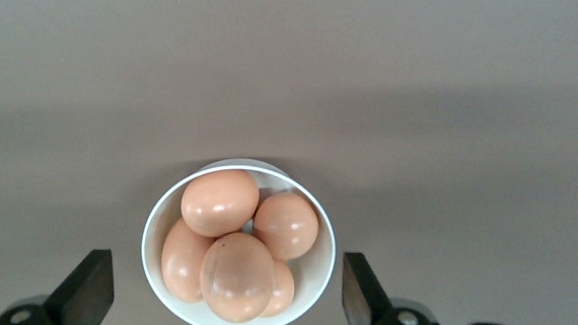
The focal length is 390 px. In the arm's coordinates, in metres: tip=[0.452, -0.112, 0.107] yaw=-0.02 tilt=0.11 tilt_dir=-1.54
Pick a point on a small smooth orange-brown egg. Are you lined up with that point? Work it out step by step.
Small smooth orange-brown egg: at (186, 248)
Going straight down, the gripper lands at: (236, 194)
Offset right in the picture ≈ -0.031 m
Offset up in the picture ≈ -0.035 m
Picture right, in the arm's axes = (cos(yaw), sin(yaw)) = (cos(-0.02), sin(-0.02)) = (1.000, -0.020)
Picture up, in the arm's axes = (-sin(yaw), cos(yaw)) = (0.020, 1.000)
Move = offset right × picture right + offset up × picture up = -0.031 × (1.000, -0.020) + (-0.035) × (0.020, 1.000) = (-0.032, -0.034) m
Goal = tip + move = (0.452, -0.112) + (-0.032, -0.034) = (0.420, -0.146) m
Distance to move = √((-0.032)² + (-0.034)²) = 0.047 m
Lined up (within 0.02 m)? 0.047 ≥ 0.02, so no
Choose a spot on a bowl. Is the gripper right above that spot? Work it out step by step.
Bowl: at (311, 268)
Going straight down, the gripper lands at: (236, 194)
Offset right in the picture ≈ 0.046 m
Offset up in the picture ≈ -0.055 m
Picture right, in the arm's axes = (cos(yaw), sin(yaw)) = (cos(-0.02), sin(-0.02)) = (1.000, -0.020)
Picture up, in the arm's axes = (-sin(yaw), cos(yaw)) = (0.020, 1.000)
Move = offset right × picture right + offset up × picture up = 0.046 × (1.000, -0.020) + (-0.055) × (0.020, 1.000) = (0.045, -0.056) m
Goal = tip + move = (0.452, -0.112) + (0.045, -0.056) = (0.497, -0.168) m
Distance to move = √(0.045² + (-0.056)²) = 0.072 m
Lined up (within 0.02 m)? 0.072 ≥ 0.02, so no
